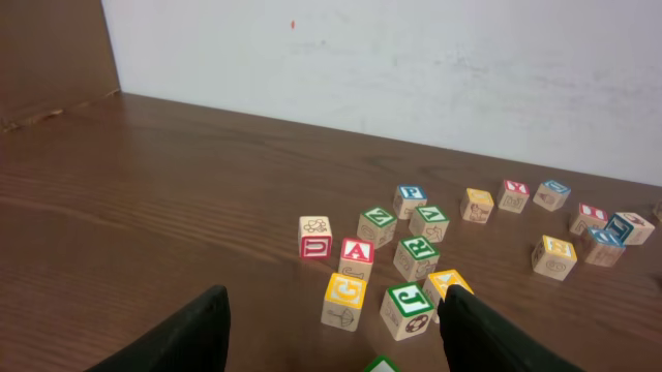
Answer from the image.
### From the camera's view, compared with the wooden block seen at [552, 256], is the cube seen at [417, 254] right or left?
left

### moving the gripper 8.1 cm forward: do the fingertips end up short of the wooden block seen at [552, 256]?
yes

